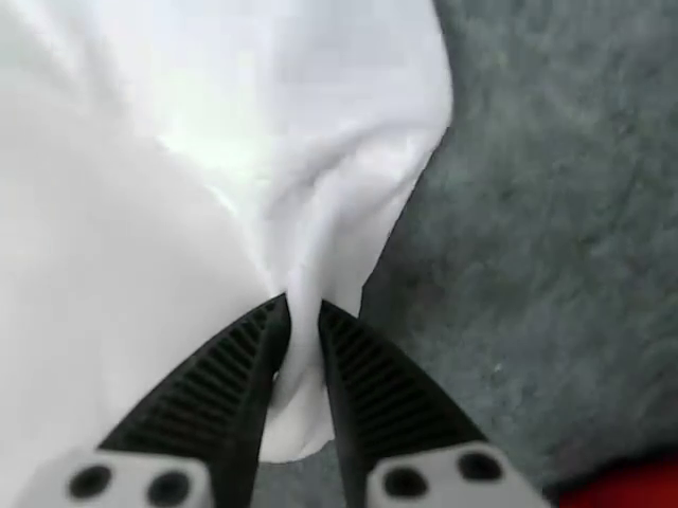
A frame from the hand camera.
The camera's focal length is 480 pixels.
I'm wondering how far the surface at (537, 404) is from the surface at (295, 326). Use a full sentence.
Measured in 3D, the distance from the surface at (295, 326) to the surface at (537, 404) is 9.4 centimeters.
Compare the depth of the surface at (537, 404) and the surface at (622, 125). Which is farther? Use a full sentence.
In this photo, of the surface at (537, 404) and the surface at (622, 125), the more distant one is the surface at (537, 404).
Can you measure the surface at (626, 474) to the surface at (201, 265)? Use a full sentence.
The surface at (626, 474) and the surface at (201, 265) are 17.0 centimeters apart.
